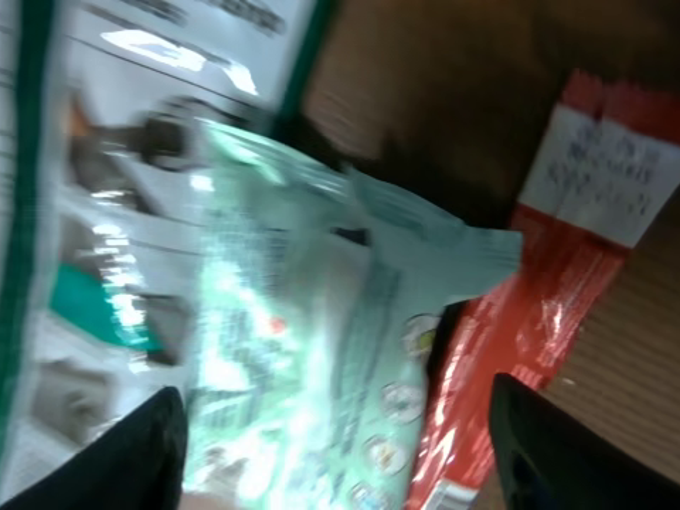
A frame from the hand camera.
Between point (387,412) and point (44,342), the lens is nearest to point (387,412).
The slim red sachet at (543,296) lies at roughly 11.9 centimeters from the camera.
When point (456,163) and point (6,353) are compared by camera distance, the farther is point (6,353).
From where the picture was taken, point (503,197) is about 12.4 centimeters away.
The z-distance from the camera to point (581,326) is 13.0 centimeters.
